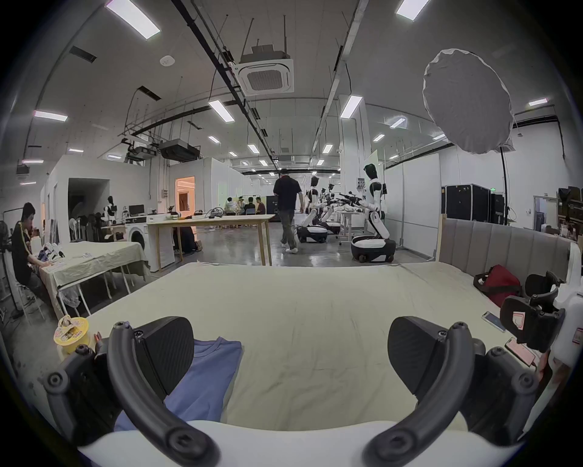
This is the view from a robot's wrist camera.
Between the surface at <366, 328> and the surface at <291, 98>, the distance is 7.1 m.
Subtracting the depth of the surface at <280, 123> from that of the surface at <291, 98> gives -1.6 m.
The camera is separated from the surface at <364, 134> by 5.2 m.
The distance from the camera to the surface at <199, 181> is 6.3 m.
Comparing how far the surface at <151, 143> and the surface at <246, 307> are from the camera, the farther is the surface at <151, 143>.
